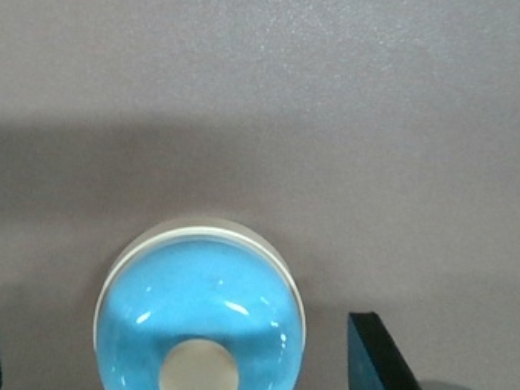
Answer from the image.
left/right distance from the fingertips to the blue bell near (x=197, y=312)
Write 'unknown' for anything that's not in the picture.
0.7 centimetres to the right
